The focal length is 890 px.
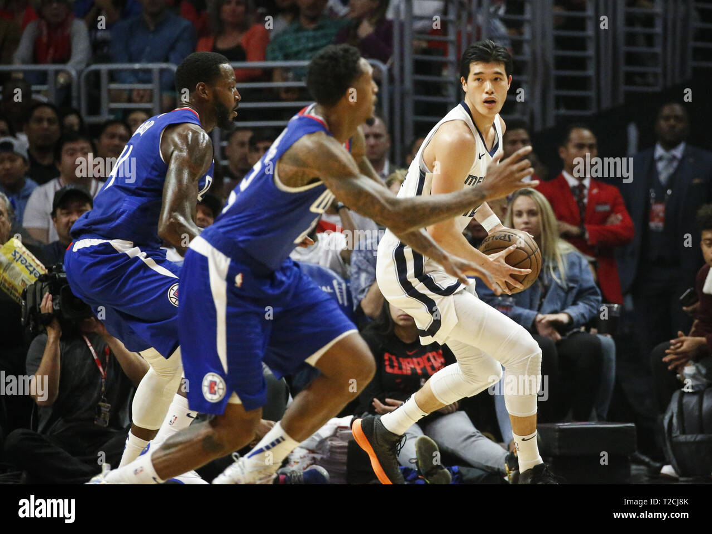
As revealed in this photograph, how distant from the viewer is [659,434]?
6338 millimetres

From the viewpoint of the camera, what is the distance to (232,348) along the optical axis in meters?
3.50

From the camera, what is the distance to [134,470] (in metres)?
3.61

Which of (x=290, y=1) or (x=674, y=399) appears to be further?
(x=290, y=1)

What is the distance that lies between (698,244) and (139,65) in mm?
4970

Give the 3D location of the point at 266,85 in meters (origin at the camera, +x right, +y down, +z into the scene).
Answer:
(-0.80, -1.62, 7.99)

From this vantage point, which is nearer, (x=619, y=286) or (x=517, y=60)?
(x=619, y=286)

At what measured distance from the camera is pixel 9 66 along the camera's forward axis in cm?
779

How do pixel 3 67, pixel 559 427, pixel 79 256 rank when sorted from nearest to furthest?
1. pixel 79 256
2. pixel 559 427
3. pixel 3 67

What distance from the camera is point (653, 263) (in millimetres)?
7554

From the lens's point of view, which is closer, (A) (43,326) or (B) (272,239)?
(B) (272,239)

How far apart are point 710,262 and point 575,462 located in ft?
5.55

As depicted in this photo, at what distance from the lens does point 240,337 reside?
3514 mm

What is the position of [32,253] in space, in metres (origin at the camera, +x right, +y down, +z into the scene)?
(-2.15, -0.09, 5.94)

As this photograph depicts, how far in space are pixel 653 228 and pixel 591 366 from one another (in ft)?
6.48

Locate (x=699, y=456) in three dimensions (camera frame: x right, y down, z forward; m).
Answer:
(2.11, 1.17, 5.51)

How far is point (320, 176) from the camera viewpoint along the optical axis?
11.2ft

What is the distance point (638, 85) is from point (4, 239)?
689 cm

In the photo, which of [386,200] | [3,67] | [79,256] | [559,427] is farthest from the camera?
[3,67]

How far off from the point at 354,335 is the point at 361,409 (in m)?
2.17

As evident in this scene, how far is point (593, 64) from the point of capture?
365 inches

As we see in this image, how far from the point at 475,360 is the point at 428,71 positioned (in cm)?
477

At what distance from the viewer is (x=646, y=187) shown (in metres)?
7.77
